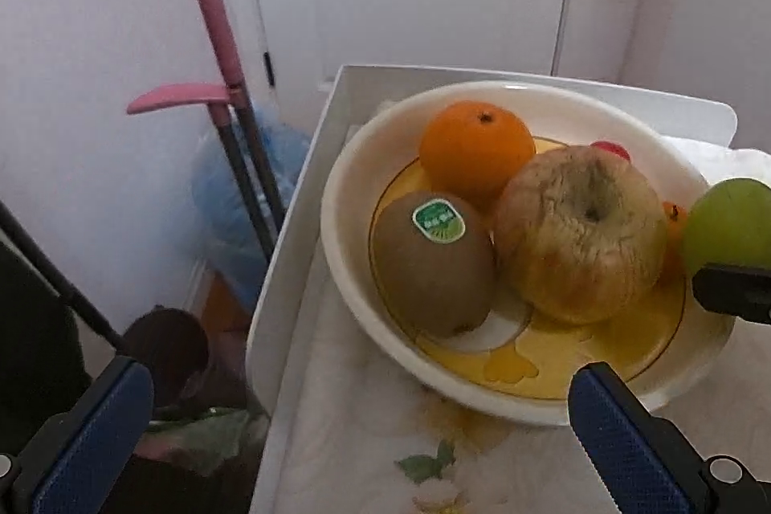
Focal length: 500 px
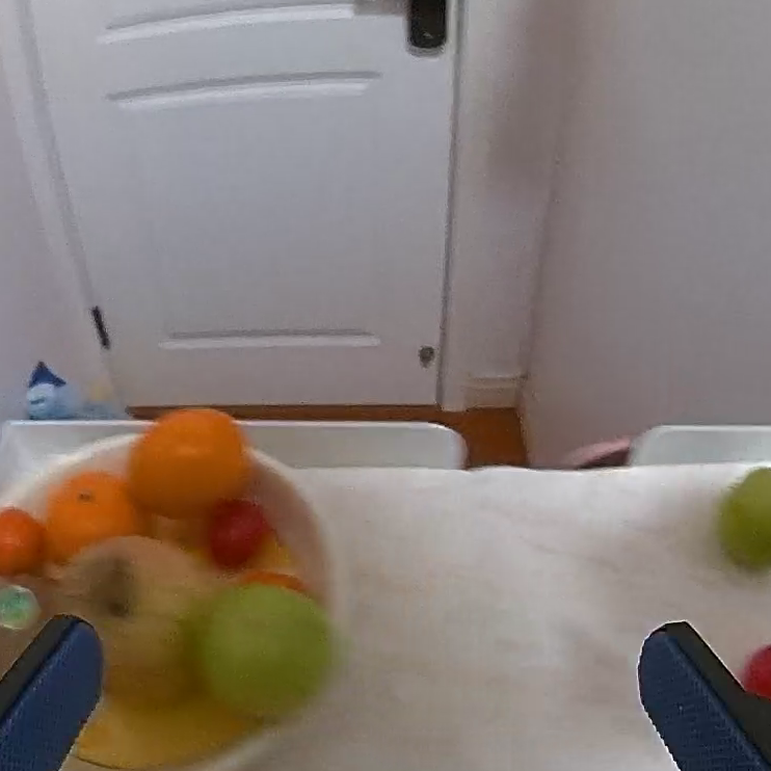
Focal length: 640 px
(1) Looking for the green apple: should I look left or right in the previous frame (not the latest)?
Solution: right
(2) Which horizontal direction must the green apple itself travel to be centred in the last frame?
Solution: right
